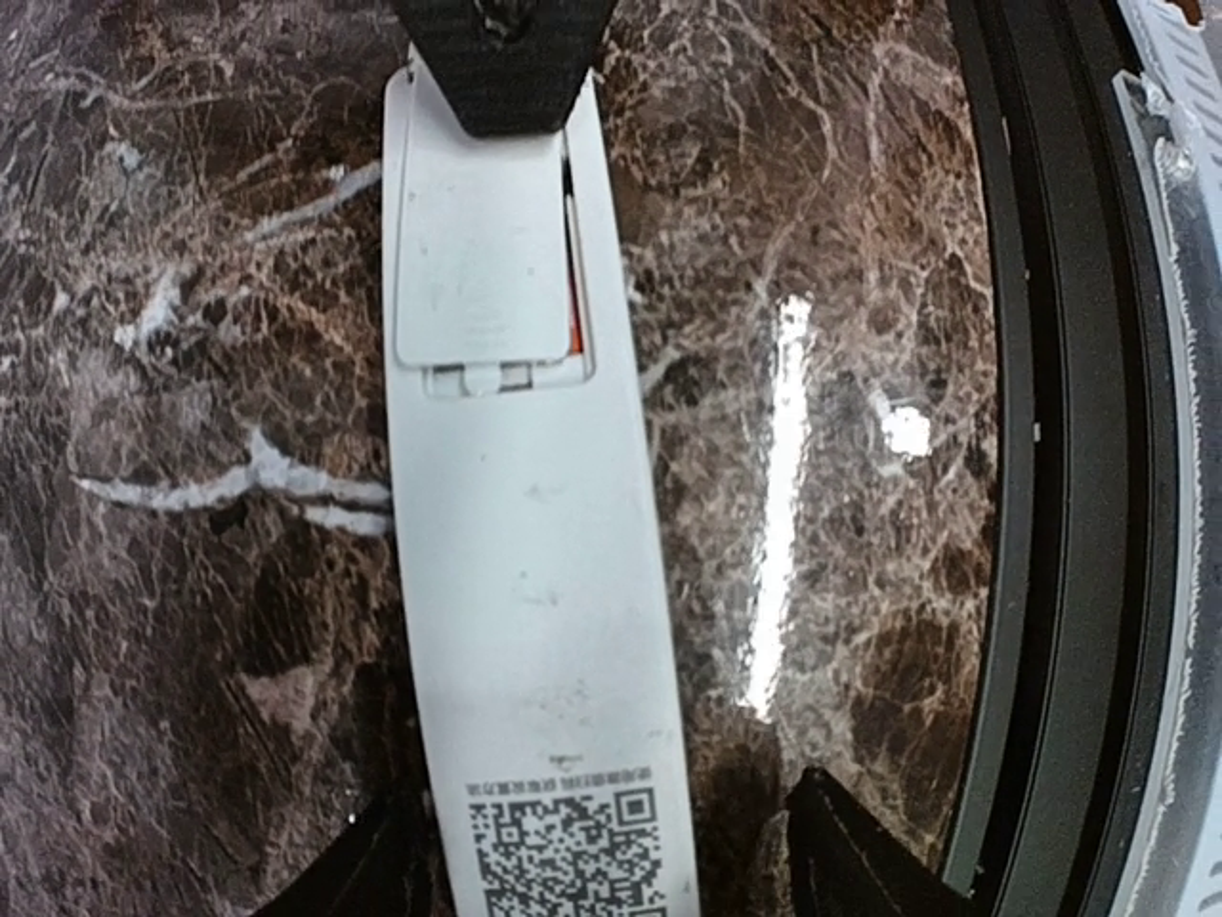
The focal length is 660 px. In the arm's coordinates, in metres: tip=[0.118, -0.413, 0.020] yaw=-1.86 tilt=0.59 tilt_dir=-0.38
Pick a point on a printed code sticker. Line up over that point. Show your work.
Printed code sticker: at (562, 854)
Spot straight below the gripper: (610, 808)
Gap right in the picture ≈ -0.007 m
Gap up in the picture ≈ -0.002 m
Picture right, in the arm's axes = (cos(yaw), sin(yaw)) = (cos(-1.86), sin(-1.86)) = (-0.285, -0.958)
Picture up, in the arm's axes = (-sin(yaw), cos(yaw)) = (0.958, -0.285)
Move = gap right × picture right + gap up × picture up = -0.007 × (-0.285, -0.958) + (-0.002) × (0.958, -0.285) = (0.000, 0.007) m
New position = tip + move = (0.118, -0.413) + (0.000, 0.007) = (0.118, -0.406) m
Length of the move = √(0.000² + 0.007²) = 0.007 m
Lined up before moving (within 0.02 m)? 0.007 < 0.02, so yes
